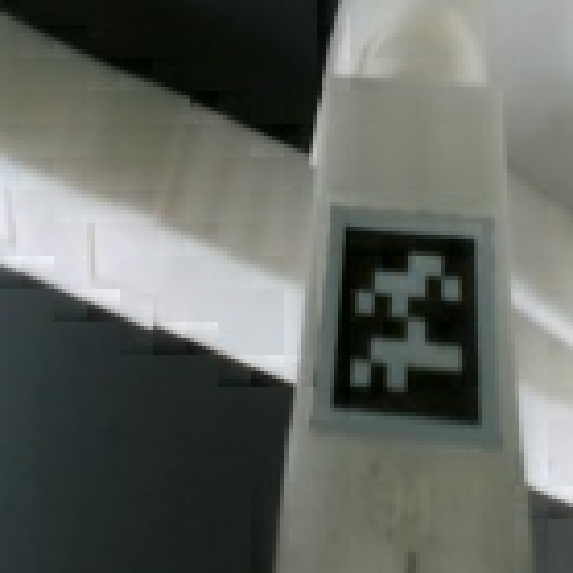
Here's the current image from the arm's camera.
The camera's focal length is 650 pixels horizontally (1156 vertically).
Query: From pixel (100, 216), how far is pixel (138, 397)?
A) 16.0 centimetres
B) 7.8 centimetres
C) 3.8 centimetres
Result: B)
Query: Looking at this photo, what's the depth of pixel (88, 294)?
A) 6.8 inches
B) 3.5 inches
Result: A)
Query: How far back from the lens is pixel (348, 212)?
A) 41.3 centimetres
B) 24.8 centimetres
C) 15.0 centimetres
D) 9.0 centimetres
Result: D)
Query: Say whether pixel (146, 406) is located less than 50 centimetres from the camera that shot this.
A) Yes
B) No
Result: A)
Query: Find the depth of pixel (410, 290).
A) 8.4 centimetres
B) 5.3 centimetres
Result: A)
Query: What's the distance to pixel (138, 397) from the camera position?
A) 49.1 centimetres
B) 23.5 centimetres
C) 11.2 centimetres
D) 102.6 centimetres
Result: B)
